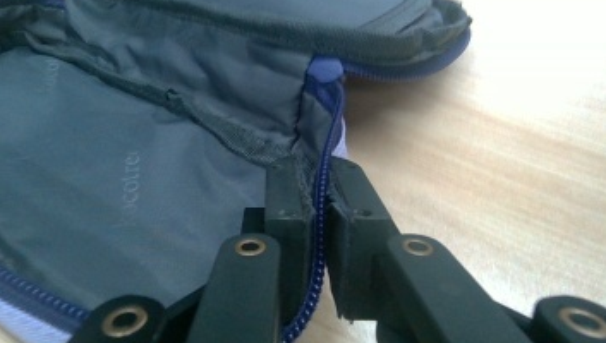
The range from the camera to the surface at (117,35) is 17.9 centimetres.
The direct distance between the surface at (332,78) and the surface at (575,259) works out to 10.3 centimetres.
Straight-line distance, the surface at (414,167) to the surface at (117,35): 15.4 centimetres.
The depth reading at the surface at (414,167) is 15.3 centimetres.
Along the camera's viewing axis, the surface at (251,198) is 13.8 centimetres out.
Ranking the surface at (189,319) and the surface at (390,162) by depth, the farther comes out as the surface at (390,162).
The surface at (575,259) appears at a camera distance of 13.2 centimetres.
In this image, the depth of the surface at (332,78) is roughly 12.8 centimetres.
